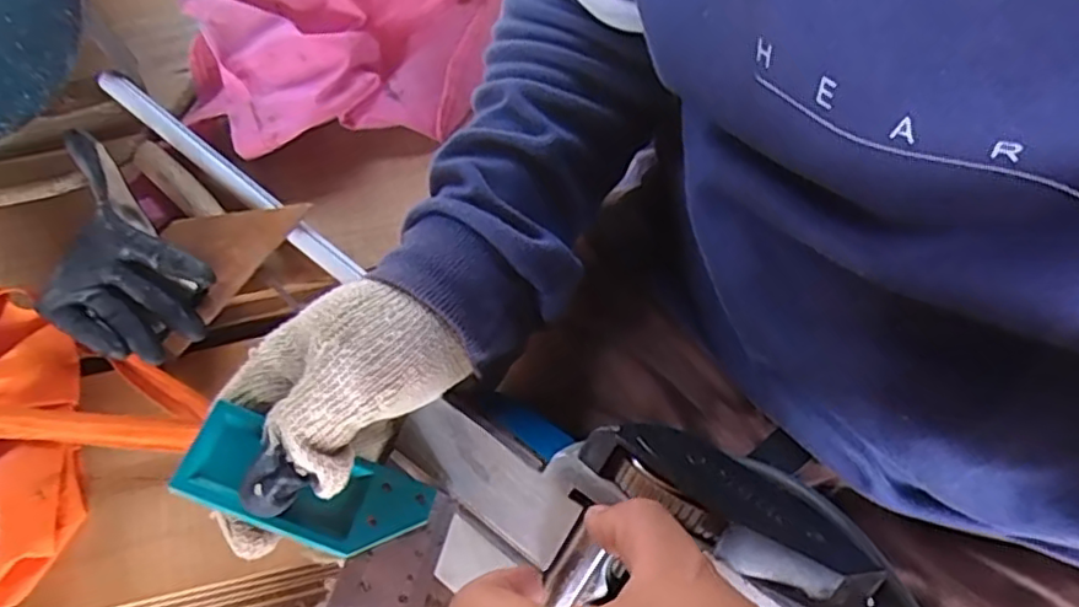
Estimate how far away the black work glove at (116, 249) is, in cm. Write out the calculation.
Edge pixels: (101, 144), (70, 338)
Real size ≈ 15.3 cm
Size in the image = √((101 - 70)² + (338 - 144)²) = 196 px
Focal length ≈ 720 px
Distance = focal length · real size / size in the image = 720 · 15.3 / 196 = 56.2 cm
